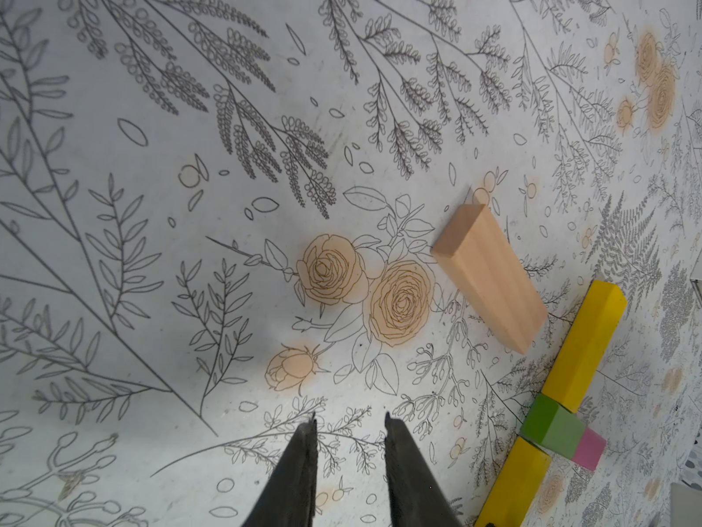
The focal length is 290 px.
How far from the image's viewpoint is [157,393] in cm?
9.5

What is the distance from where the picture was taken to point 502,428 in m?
0.206

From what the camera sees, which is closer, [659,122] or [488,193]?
[488,193]

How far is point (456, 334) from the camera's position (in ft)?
0.534

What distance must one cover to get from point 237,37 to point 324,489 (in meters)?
0.170

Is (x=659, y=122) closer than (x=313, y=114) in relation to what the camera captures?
No

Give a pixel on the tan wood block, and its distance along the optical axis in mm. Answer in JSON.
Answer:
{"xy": [489, 278], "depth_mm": 147}

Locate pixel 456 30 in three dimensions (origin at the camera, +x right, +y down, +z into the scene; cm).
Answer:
(4.4, -9.1, 12.4)

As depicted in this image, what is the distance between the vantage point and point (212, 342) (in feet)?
0.328

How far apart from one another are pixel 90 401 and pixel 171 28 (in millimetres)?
103

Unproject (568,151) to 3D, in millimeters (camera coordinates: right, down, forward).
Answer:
(130, -63, 180)

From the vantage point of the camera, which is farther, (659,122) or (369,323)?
(659,122)

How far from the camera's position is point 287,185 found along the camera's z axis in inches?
4.05

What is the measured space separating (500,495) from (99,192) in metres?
0.274

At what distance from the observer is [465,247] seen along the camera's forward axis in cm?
13.5

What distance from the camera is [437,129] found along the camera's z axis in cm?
13.0

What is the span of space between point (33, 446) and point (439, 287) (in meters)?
0.156

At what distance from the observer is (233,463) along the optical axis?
112mm
